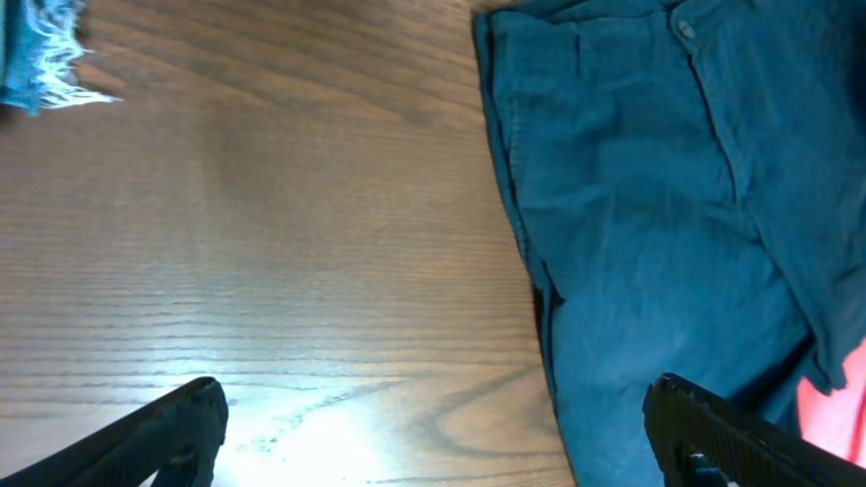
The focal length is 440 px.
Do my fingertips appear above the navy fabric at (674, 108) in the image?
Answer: no
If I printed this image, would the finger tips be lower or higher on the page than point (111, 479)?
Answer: higher
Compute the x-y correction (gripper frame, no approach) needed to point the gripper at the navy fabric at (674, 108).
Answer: right: 20 cm, up: 1 cm
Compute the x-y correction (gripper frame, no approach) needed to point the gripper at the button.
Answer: right: 21 cm, up: 8 cm
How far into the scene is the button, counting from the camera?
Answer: 37 cm
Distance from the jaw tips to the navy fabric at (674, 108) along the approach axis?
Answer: 31 cm
